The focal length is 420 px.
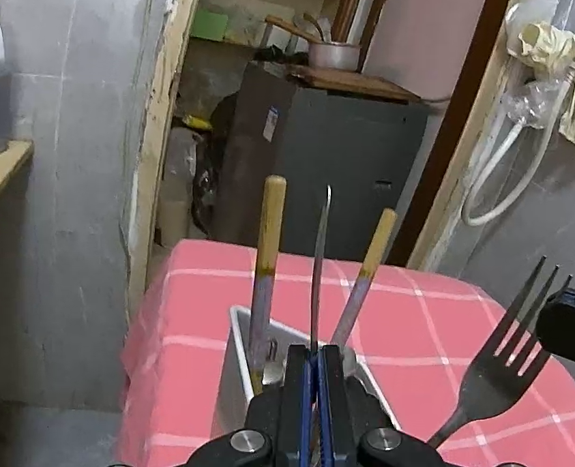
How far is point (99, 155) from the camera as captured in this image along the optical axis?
27.64 inches

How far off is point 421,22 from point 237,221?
3.398ft

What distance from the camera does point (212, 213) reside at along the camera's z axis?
182.5cm

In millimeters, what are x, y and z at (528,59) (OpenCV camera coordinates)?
(514, -383, 742)

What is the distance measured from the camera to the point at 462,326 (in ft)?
1.568

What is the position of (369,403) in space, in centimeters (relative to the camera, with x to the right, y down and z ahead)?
(1.9, 4.1, 9.3)

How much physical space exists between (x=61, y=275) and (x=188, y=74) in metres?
1.363

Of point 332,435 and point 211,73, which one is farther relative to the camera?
point 211,73

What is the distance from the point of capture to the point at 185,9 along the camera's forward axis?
626 millimetres

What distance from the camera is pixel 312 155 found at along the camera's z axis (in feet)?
4.008

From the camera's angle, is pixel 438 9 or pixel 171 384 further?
pixel 438 9

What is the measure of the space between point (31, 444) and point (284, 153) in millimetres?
1077

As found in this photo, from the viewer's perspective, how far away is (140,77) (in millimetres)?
659

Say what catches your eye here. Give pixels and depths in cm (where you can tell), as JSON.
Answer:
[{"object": "white caddy", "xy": [237, 356], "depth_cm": 14.2}, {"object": "fork", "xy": [505, 362]}, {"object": "spoon", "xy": [319, 266]}]

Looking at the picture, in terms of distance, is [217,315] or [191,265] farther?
[191,265]

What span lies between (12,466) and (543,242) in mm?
1413

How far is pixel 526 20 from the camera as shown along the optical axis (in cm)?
72.6

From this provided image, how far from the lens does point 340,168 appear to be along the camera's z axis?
50.17 inches
